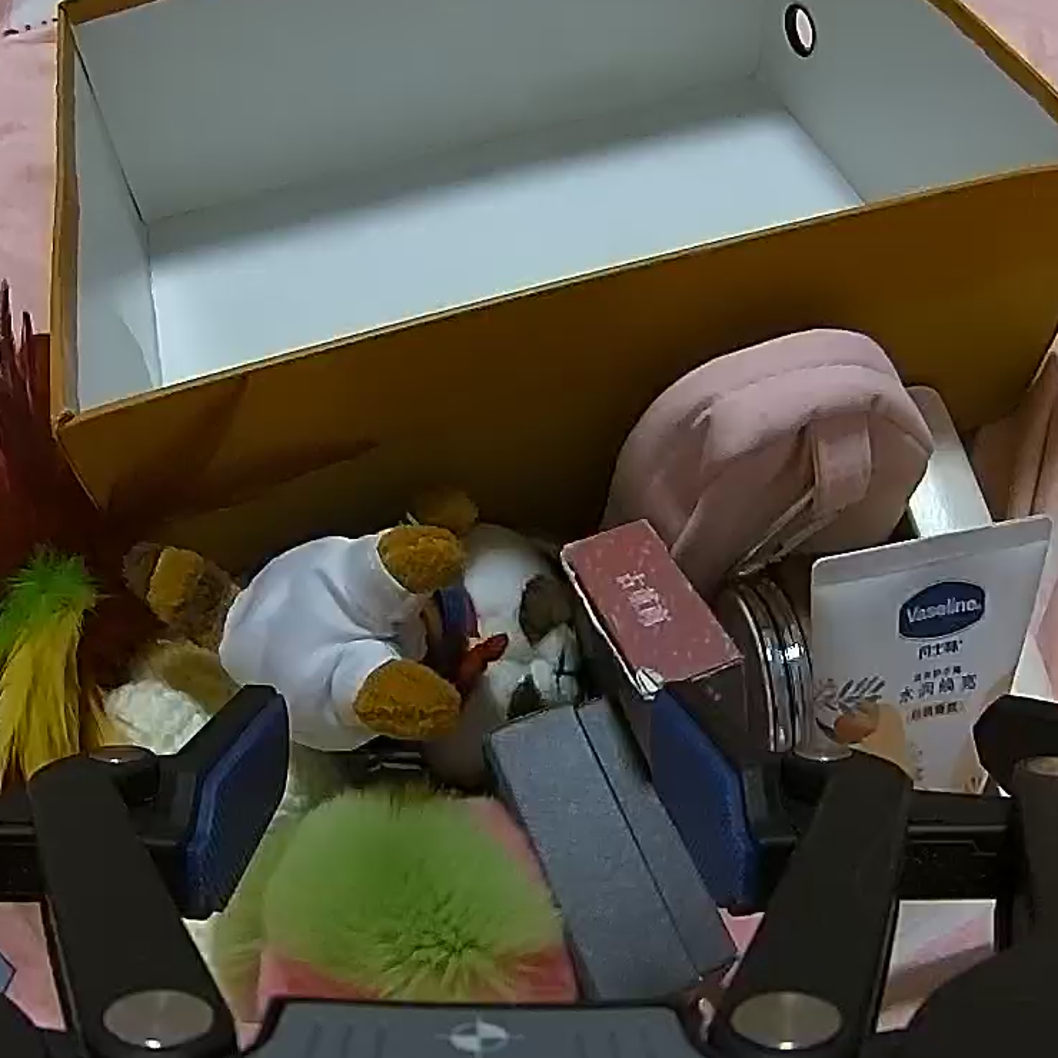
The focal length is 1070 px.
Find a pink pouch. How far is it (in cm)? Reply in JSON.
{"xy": [772, 442], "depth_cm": 24.7}
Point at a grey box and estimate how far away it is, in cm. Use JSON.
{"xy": [598, 845], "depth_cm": 22.7}
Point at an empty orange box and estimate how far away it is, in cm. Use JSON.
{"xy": [544, 388], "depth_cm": 26.2}
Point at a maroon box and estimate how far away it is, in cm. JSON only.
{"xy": [644, 616], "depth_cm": 24.1}
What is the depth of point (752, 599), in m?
0.267
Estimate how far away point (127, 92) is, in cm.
39.1
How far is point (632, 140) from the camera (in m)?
0.451
